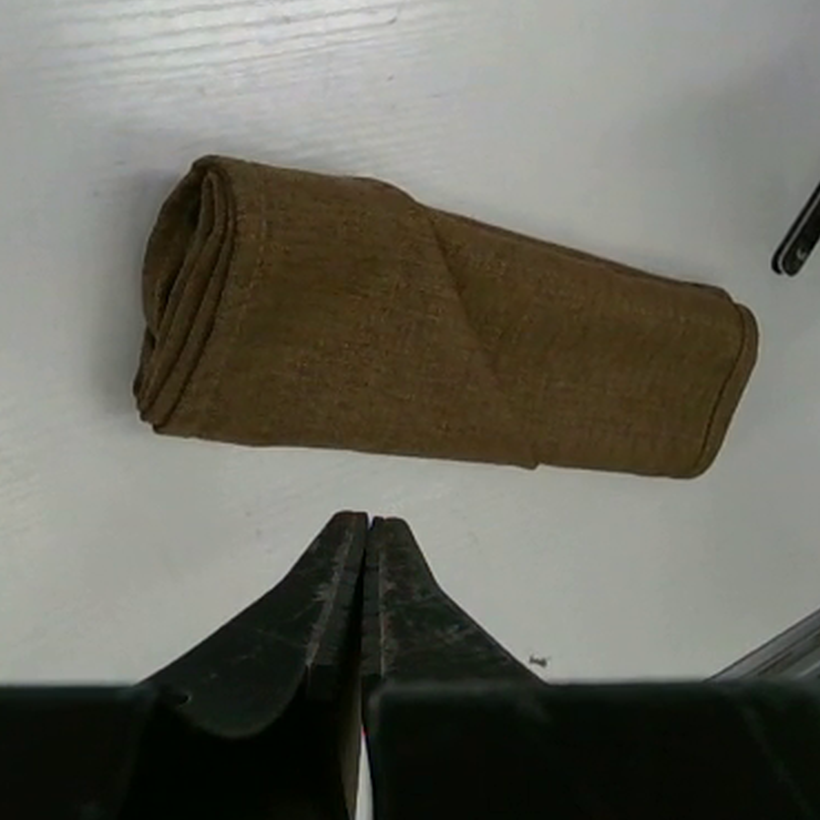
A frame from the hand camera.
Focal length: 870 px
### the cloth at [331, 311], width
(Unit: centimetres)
8.0 centimetres.

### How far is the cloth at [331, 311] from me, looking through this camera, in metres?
0.260 metres.

